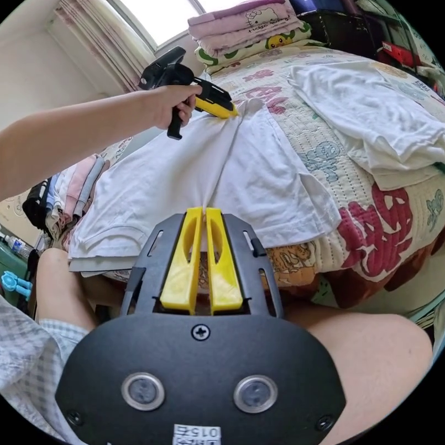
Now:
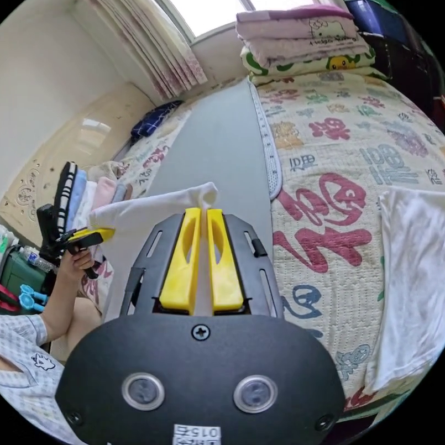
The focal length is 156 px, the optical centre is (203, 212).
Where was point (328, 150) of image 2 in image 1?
[255, 82]
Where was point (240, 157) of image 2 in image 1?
hidden
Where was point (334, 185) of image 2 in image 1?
[257, 92]
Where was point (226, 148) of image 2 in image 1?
hidden
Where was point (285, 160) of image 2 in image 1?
hidden
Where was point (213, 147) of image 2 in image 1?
hidden
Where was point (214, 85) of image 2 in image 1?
hidden
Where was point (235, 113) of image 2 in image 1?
hidden
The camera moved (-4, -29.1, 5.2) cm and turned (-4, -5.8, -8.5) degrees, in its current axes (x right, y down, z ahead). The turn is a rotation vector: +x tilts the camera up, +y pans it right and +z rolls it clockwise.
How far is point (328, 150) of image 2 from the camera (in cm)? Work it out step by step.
Same point in image 1: (255, 82)
Lens distortion: too large to triangulate
Estimated depth ≈ 32.1 cm
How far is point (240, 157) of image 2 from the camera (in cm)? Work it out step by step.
Same point in image 1: hidden, so can't triangulate
Estimated depth ≈ 44.9 cm
